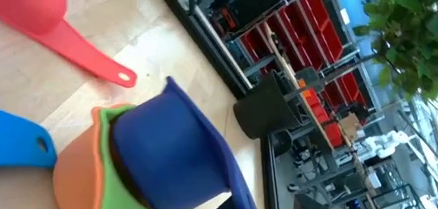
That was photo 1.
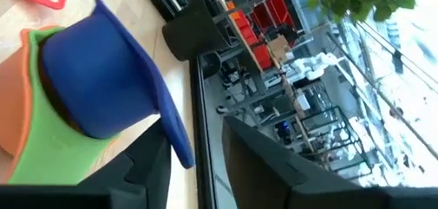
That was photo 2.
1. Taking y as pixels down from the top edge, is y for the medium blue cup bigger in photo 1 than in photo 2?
Yes.
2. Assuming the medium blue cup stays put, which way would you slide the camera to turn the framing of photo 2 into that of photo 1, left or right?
Left.
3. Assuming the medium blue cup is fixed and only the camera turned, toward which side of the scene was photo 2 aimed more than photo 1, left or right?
Right.
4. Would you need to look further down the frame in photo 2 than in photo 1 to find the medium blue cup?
No.
